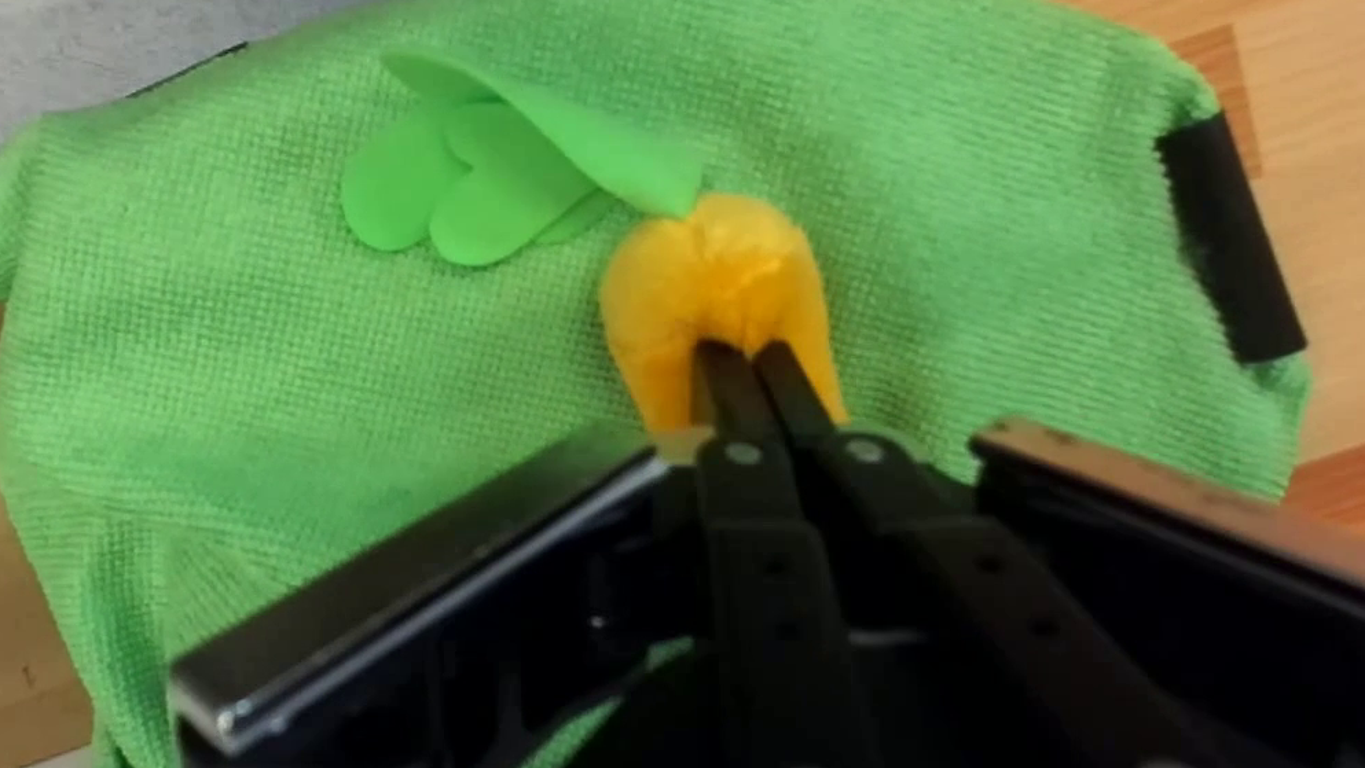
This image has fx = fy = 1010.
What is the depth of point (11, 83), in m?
0.76
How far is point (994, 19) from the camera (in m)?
0.19
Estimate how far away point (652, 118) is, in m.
0.19
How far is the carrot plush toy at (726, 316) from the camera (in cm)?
17.7
